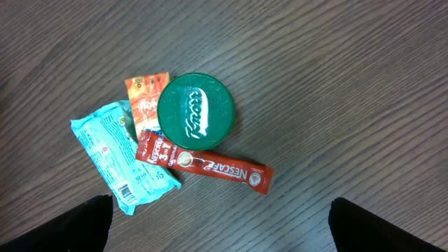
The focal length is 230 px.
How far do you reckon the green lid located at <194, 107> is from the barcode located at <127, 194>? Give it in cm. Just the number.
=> 15.0
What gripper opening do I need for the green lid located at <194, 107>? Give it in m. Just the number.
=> 0.066
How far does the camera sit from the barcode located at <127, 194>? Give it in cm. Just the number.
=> 26.4
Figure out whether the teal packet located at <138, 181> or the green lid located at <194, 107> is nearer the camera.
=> green lid
